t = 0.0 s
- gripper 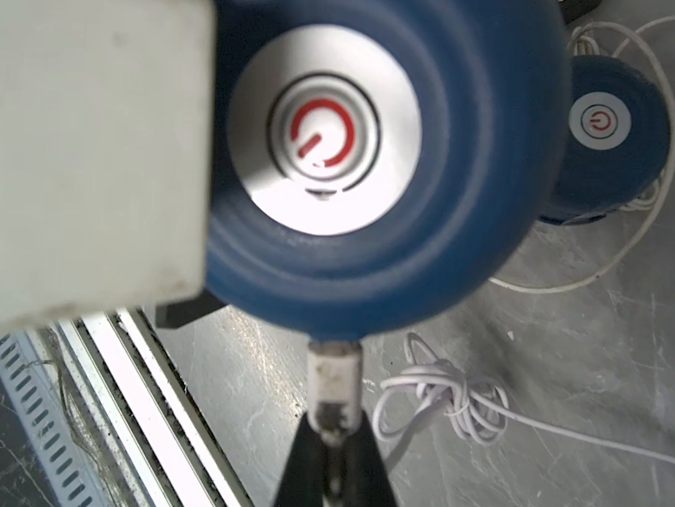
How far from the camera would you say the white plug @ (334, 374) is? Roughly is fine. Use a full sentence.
Seen from the camera, the white plug @ (334, 374) lies at a depth of 8 cm.
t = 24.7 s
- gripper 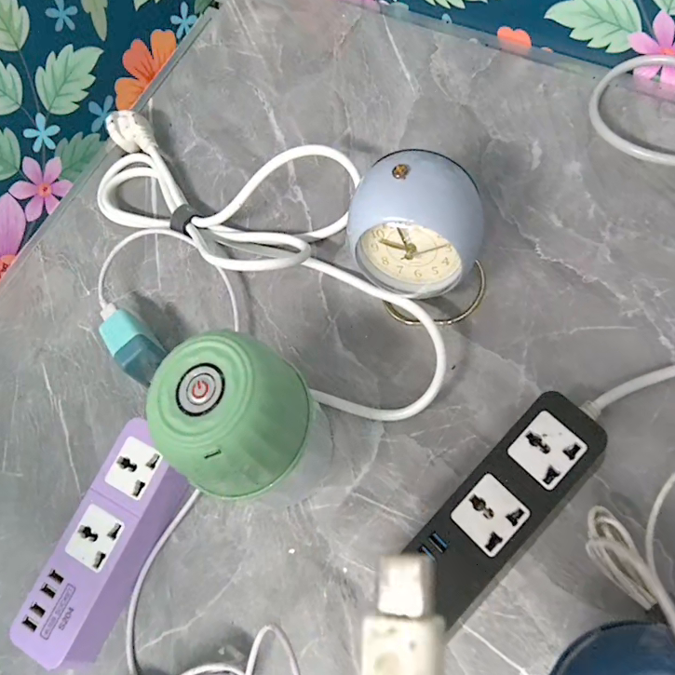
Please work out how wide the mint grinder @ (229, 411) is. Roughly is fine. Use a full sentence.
The width across the mint grinder @ (229, 411) works out to 8 cm.
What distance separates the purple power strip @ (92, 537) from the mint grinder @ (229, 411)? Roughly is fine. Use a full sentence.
The Euclidean distance from the purple power strip @ (92, 537) to the mint grinder @ (229, 411) measures 17 cm.
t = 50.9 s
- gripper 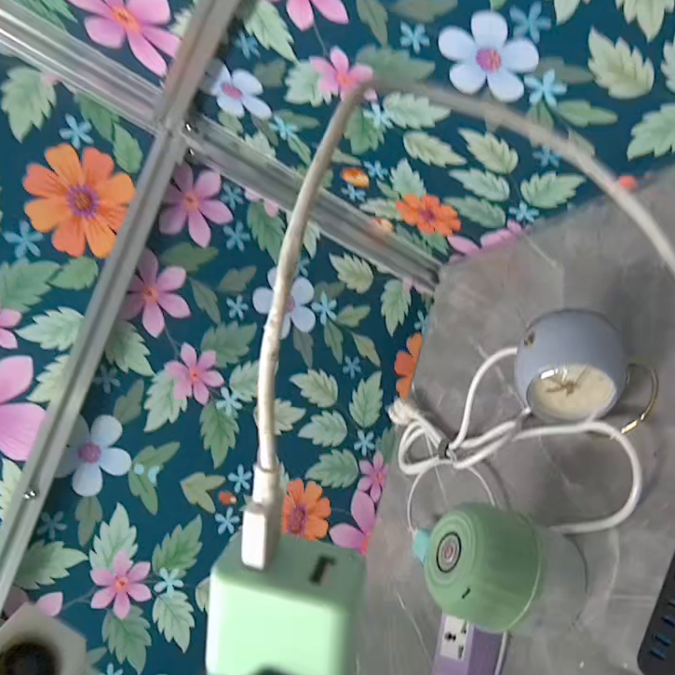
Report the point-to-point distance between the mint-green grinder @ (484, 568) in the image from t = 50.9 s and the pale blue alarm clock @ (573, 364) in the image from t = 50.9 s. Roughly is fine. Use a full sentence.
The straight-line distance between the mint-green grinder @ (484, 568) in the image from t = 50.9 s and the pale blue alarm clock @ (573, 364) in the image from t = 50.9 s is 15 cm.
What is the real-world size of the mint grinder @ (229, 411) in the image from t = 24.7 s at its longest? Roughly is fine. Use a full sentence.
Measured along its longest side, the mint grinder @ (229, 411) in the image from t = 24.7 s is about 12 cm.
